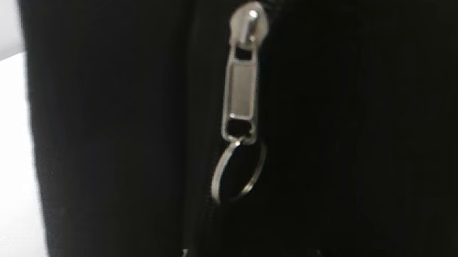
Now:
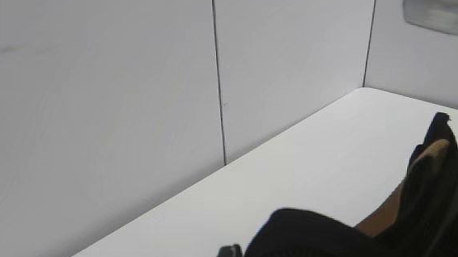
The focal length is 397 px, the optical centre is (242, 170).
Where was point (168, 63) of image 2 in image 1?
out of view
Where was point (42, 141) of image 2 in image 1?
out of view
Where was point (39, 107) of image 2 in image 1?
out of view
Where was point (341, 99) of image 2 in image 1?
out of view
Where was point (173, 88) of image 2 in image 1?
out of view
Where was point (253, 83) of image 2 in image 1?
out of view
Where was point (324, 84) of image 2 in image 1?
out of view
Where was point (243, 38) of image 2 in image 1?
out of view
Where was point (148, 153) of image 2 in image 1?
out of view
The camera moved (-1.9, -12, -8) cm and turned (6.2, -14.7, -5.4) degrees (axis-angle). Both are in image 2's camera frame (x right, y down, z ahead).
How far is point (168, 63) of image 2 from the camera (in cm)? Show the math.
In image 1: out of view, so can't triangulate
Depth by eye ~ 49.7 cm
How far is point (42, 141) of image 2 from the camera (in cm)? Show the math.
In image 1: out of view, so can't triangulate
Depth by eye ~ 41.4 cm
